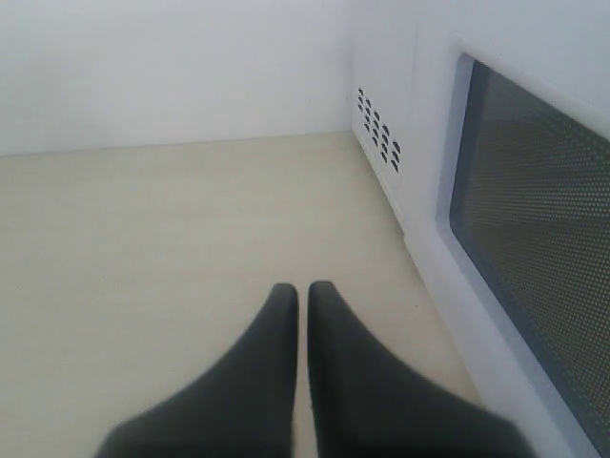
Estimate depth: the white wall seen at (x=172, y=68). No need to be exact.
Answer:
59 cm
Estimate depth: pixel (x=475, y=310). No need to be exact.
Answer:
29 cm
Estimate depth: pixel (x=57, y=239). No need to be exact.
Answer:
46 cm
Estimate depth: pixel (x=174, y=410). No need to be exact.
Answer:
6 cm
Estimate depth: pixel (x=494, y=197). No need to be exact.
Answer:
28 cm
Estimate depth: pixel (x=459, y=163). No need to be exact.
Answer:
32 cm
